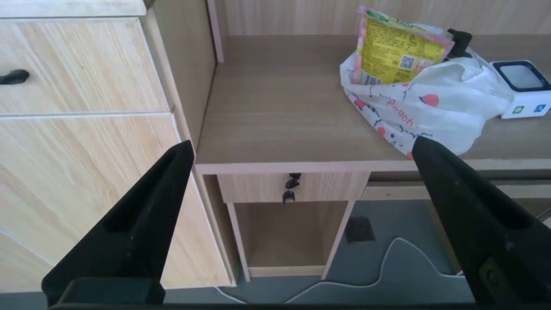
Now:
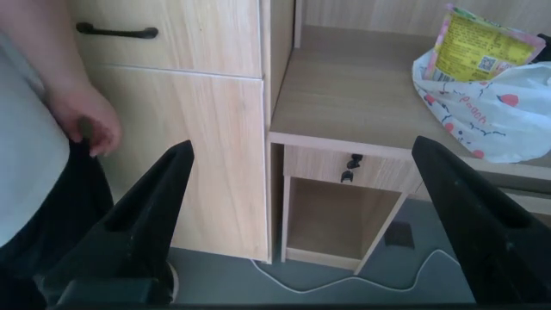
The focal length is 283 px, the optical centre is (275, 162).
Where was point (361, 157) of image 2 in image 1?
[299, 175]
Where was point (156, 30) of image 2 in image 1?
[25, 72]
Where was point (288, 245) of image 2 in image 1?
[250, 265]
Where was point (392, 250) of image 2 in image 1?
[354, 246]
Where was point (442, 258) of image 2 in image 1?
[402, 246]
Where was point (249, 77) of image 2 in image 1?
[155, 111]
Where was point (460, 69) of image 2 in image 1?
[384, 70]
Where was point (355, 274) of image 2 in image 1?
[323, 279]
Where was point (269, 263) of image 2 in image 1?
[234, 285]
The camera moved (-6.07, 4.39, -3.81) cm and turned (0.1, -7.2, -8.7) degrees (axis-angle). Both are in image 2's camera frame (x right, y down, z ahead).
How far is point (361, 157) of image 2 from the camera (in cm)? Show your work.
In image 1: (299, 175)
Lens distortion: small
With the camera's turn undone = (299, 175) rotated by (-0.1, 7.2, 8.7) degrees = (333, 182)
Disparity in x = 333 − 361 = -28 px
Pixels from centre = 333 − 275 = 58 px
Depth = (focal length × move right − pixels from centre × move ahead) / disparity = (283 × (-6.07) − 58 × (-3.81)) / (-28) = (-1717.81 − (-220.98)) / (-28) = -1496.83 / (-28) = 53.5 cm
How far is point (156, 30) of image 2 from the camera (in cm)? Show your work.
In image 1: (25, 72)
Lens distortion: small
With the camera's turn undone = (25, 72) rotated by (-0.1, 7.2, 8.7) degrees = (97, 50)
Disparity in x = 97 − 156 = -59 px
Pixels from centre = 97 − 275 = -178 px
Depth = (focal length × move right − pixels from centre × move ahead) / disparity = (283 × (-6.07) − (-178) × (-3.81)) / (-59) = (-1717.81 − 678.18) / (-59) = -2395.99 / (-59) = 40.6 cm
